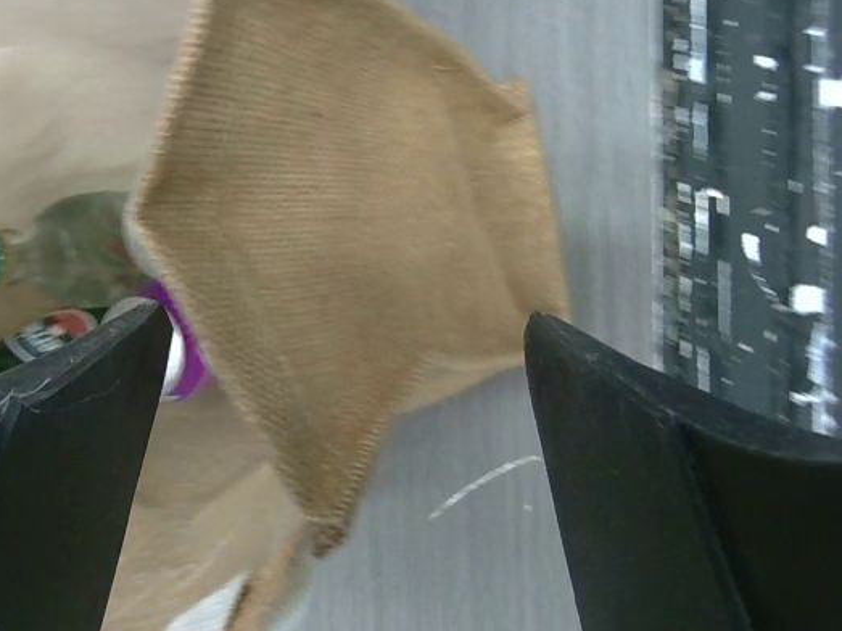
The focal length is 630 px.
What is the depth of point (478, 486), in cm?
37.0
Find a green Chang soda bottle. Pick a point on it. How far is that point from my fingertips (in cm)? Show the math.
Where the fingertips would meet: at (344, 323), depth ≈ 14.9 cm
Green Chang soda bottle: at (73, 255), depth ≈ 31.5 cm
Ahead = object depth - fingertip depth = 31.5 - 14.9 = 16.6 cm
Right of the fingertips ≈ -13.9 cm
Down from the fingertips ≈ -1.5 cm
Distance = √(ahead² + right² + down²) = √(16.6² + (-13.9)² + (-1.5)²) = 21.7 cm
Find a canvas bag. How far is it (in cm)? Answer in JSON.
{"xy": [480, 150], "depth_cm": 31.7}
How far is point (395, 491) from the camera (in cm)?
39.3
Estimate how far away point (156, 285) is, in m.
0.327
